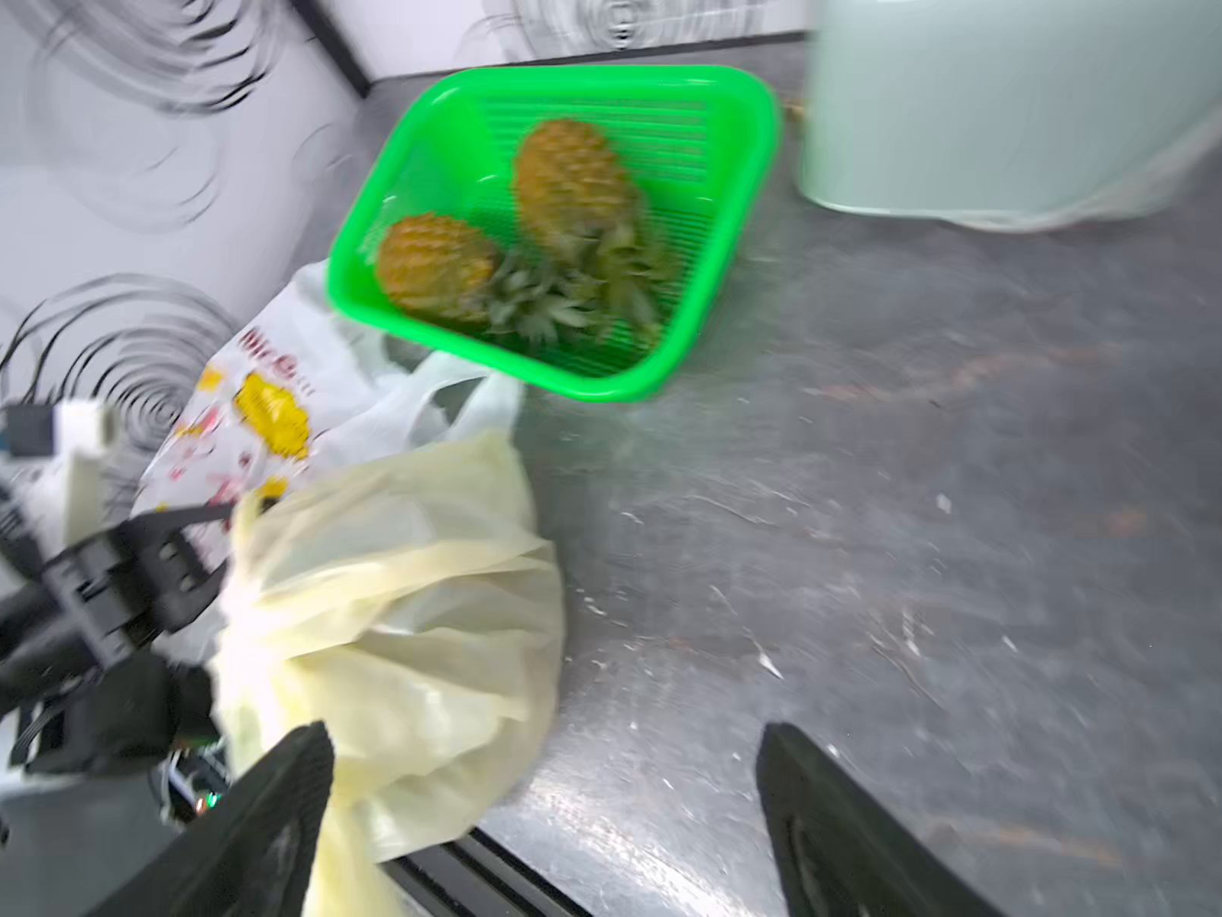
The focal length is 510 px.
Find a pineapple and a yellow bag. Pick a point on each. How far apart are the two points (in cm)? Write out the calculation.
Pineapple: pixel (577, 199), depth ≈ 40.7 cm
Yellow bag: pixel (394, 609), depth ≈ 23.8 cm
Offset in the image plane ≈ 27.4 cm
Depth offset = 40.7 − 23.8 = 16.9 cm
Straight-line distance = √(offset in the image plane² + depth offset²) = √(27.4² + 16.9²) = 32.2 cm
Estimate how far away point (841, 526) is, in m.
0.351
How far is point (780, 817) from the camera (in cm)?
9.0
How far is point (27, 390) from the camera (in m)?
0.566
